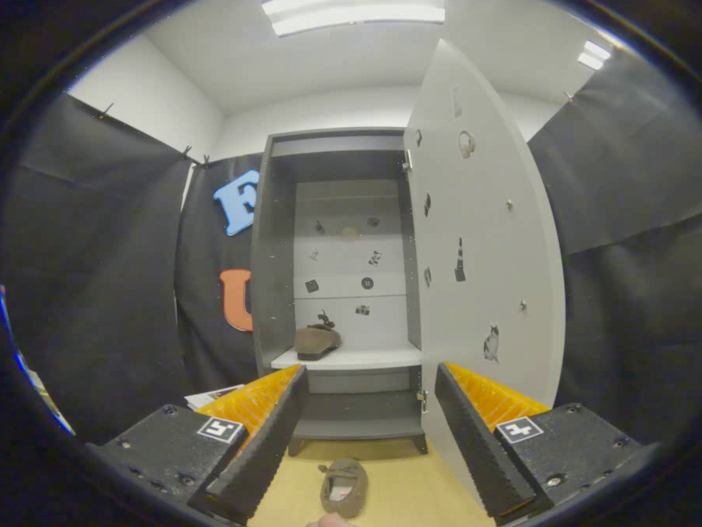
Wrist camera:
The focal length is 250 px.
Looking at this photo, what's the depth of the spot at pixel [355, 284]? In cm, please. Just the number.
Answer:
77.7
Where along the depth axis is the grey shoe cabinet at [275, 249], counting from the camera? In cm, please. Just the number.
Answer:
63.1
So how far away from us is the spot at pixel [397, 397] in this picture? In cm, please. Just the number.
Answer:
65.0
